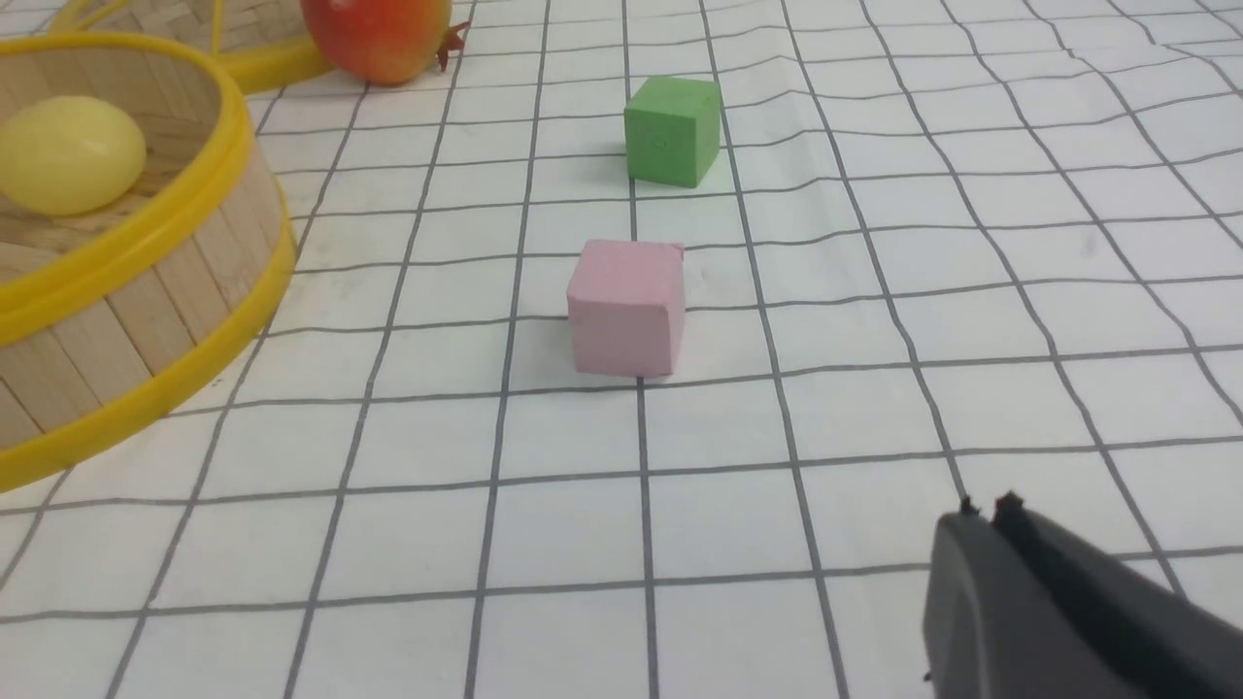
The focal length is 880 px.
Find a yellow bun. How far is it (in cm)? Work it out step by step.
Position in the image: (71, 139)
Opposite edges: (73, 96), (73, 215)
Apparent size = 215 - 96 = 119 px
True size ≈ 4.8 cm
Depth = focal length × true size / apparent size = 880 × 4.8 / 119 = 35.5 cm
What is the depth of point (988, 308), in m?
0.320
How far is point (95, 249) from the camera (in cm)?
27.1
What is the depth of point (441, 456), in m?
0.287
